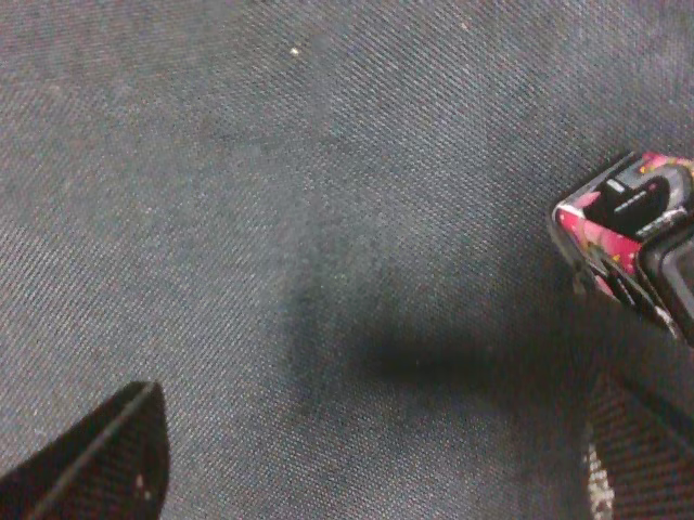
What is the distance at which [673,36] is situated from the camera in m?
0.247

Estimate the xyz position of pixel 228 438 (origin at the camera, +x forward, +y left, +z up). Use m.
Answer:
(0.271, 0.051, -0.071)

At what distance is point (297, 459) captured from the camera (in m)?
0.275

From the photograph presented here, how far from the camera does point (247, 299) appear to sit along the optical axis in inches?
10.12

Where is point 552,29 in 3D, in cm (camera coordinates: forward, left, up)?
(24.3, -7.3, 8.6)

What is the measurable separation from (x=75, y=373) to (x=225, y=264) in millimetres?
73

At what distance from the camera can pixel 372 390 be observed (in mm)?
271

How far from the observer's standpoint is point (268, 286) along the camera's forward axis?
0.256 metres

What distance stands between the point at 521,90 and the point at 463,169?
36 millimetres

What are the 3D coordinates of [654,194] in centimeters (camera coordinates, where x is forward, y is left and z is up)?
(21.8, -9.9, 2.3)

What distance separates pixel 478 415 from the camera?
0.914ft

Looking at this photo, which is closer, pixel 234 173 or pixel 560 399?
pixel 234 173

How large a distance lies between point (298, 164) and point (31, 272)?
10.8 cm

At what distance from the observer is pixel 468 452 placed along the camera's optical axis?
0.926ft

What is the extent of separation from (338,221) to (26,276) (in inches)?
4.67

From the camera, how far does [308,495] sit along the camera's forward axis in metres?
0.279

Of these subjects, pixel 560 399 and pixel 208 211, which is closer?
pixel 208 211

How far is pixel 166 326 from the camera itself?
0.257m

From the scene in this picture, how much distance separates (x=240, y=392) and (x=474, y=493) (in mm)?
111

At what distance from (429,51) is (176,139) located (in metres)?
0.098

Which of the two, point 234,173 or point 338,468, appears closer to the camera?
point 234,173
